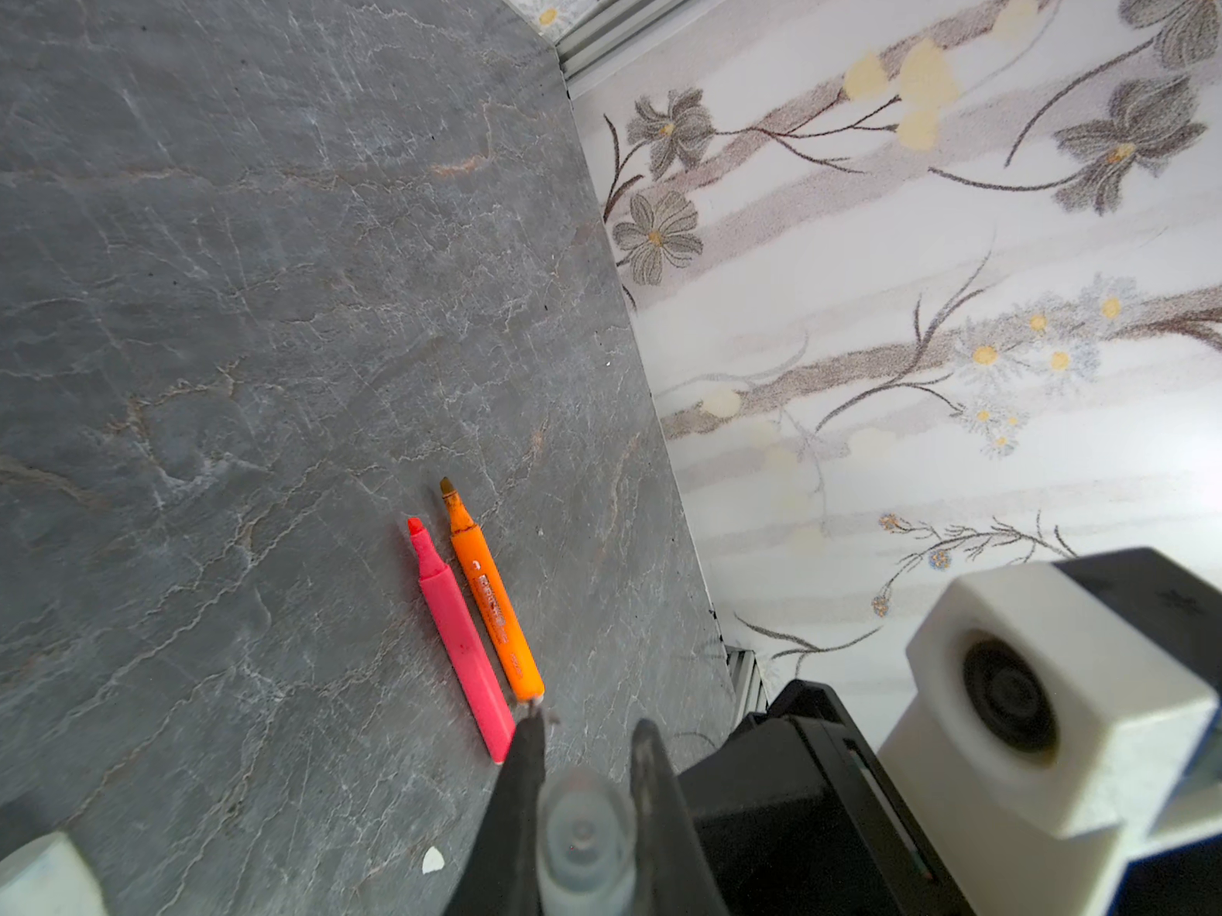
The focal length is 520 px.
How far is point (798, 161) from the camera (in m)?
0.543
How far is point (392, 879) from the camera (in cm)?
19.2
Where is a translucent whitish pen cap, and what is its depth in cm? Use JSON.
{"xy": [585, 811], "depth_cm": 6.9}
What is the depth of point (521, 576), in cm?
30.0
